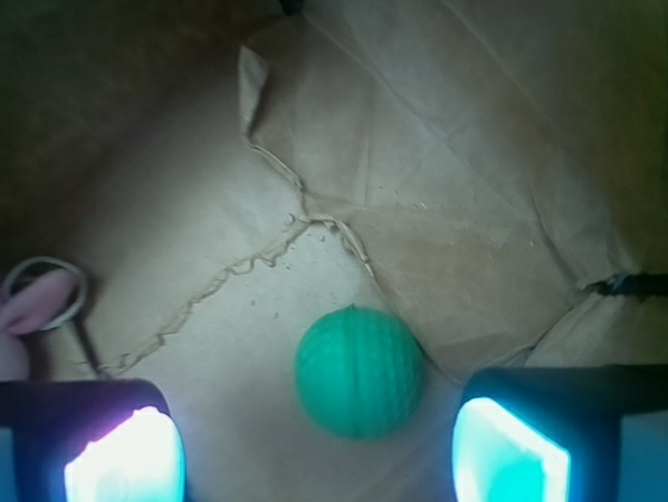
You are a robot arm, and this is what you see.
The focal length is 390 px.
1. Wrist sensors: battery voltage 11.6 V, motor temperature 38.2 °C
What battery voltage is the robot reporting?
11.6 V
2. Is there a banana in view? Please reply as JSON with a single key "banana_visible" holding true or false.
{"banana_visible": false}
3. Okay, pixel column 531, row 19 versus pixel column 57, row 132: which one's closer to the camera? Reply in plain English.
Weighing pixel column 531, row 19 against pixel column 57, row 132 for camera distance, the nearer is pixel column 531, row 19.
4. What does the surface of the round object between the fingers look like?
It has a bumpy, dimpled texture with a groove running down it.
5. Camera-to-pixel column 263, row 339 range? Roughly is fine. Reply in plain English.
Seen from the camera, pixel column 263, row 339 lies at a depth of 148 mm.
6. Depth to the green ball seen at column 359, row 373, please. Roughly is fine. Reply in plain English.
The z-distance from the camera to the green ball seen at column 359, row 373 is 123 mm.
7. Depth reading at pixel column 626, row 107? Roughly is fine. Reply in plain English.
The distance between the lens and pixel column 626, row 107 is 101 mm.
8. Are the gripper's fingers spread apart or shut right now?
Open, fingers apart
